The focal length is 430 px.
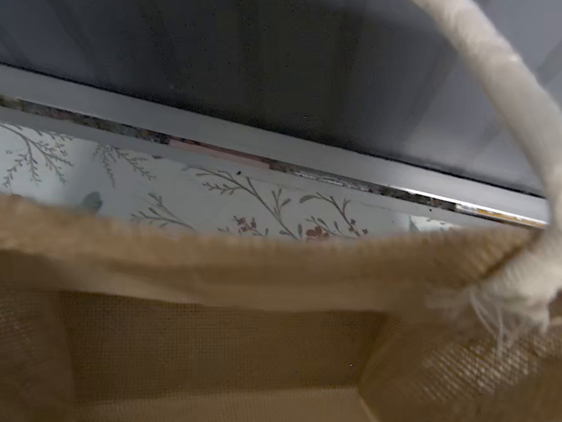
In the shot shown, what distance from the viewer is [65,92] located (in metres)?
0.346

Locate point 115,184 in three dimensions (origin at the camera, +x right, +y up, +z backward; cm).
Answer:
(-10.6, 1.7, -32.2)

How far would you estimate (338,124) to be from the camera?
311 millimetres

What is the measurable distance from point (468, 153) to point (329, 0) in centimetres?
15.9

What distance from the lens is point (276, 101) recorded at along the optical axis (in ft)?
1.001

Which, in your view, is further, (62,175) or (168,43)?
(62,175)

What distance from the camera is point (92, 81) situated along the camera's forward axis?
0.342m

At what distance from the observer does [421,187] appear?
12.68 inches

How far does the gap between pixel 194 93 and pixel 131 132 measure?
0.173 feet

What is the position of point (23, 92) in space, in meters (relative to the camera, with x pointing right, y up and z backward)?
(-0.170, 0.077, -0.345)

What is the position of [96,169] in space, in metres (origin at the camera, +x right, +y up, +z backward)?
(-0.118, 0.027, -0.326)

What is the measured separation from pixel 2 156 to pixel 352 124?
0.231 m

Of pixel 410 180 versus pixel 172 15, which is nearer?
pixel 172 15

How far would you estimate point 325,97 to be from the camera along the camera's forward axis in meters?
0.286

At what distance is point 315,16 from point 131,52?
0.429 feet

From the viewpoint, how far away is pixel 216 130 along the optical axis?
337mm

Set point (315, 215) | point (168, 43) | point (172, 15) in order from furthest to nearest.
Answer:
1. point (315, 215)
2. point (168, 43)
3. point (172, 15)

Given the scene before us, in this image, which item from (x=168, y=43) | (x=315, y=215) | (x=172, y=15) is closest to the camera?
(x=172, y=15)

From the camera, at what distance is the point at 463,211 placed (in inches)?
12.41

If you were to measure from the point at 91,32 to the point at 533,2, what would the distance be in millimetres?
251

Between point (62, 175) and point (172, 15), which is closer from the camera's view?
point (172, 15)

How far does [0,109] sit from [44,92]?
2.7cm

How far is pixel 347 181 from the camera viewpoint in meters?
0.323
